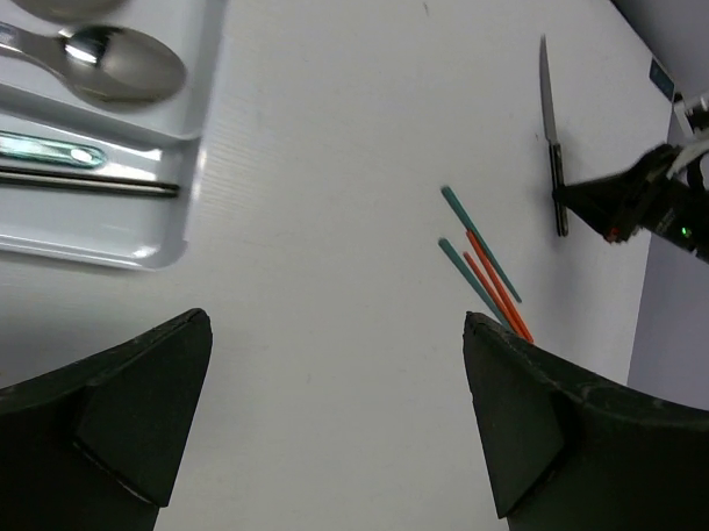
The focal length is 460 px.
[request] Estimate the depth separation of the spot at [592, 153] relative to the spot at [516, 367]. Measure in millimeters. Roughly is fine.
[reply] 505 millimeters
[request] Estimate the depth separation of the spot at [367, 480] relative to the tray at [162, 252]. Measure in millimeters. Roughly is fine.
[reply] 137 millimeters
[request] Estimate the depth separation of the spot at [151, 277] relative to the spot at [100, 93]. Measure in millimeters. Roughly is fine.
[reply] 44 millimeters
